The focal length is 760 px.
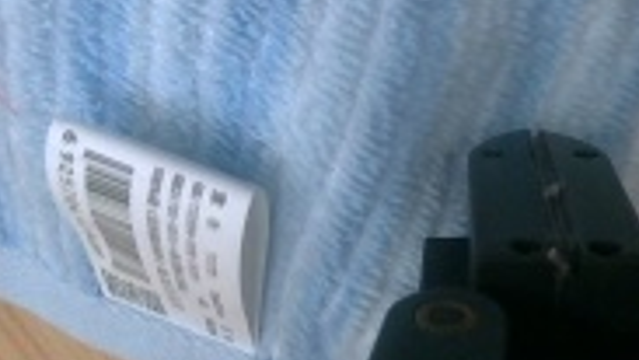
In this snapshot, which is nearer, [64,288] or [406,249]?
[406,249]

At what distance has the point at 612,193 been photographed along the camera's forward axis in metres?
0.09

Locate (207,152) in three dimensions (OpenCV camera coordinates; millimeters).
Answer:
(-19, -5, 138)

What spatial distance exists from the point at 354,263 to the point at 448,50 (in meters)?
0.04

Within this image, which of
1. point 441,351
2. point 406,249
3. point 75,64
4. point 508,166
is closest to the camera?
point 441,351

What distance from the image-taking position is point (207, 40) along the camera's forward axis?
0.437ft

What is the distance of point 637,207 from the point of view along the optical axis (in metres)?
0.12

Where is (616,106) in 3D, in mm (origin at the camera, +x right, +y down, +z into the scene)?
(49, -12, 120)

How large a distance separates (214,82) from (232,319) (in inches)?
1.63

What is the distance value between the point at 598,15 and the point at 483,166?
0.04 meters

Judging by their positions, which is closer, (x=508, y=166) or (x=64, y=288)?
(x=508, y=166)

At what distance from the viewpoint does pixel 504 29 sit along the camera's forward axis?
12.2cm

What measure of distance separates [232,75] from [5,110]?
41mm

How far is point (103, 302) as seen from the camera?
148 millimetres

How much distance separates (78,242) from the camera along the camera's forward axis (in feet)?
0.48

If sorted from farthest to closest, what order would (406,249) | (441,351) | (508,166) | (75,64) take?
(75,64)
(406,249)
(508,166)
(441,351)

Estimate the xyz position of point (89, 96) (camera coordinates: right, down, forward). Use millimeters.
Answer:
(-39, -15, 141)

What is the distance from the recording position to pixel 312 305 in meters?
0.14

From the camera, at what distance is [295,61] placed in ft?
0.43

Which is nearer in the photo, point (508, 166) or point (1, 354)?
point (508, 166)

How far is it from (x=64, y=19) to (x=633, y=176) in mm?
101

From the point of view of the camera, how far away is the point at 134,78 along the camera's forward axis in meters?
0.14

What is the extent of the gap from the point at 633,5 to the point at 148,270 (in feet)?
0.31
